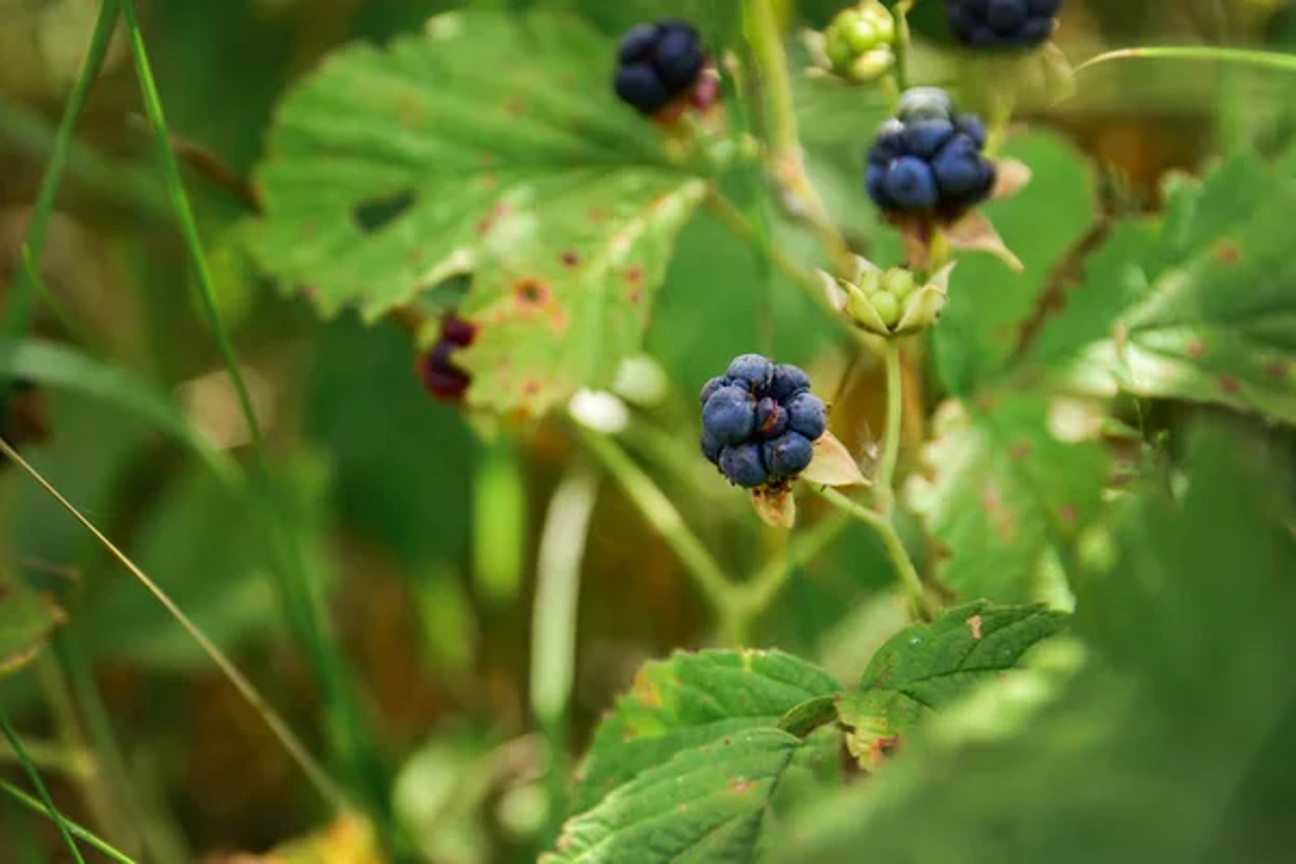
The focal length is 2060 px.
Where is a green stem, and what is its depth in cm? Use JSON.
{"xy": [558, 625], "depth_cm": 29.7}
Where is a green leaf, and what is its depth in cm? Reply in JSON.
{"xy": [482, 195], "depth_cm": 26.3}
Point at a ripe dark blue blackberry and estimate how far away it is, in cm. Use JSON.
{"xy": [929, 160], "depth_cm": 22.4}
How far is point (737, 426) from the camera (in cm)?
20.2
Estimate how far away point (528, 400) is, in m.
0.246
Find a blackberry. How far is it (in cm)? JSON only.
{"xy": [761, 422], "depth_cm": 20.4}
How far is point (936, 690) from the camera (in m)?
0.204
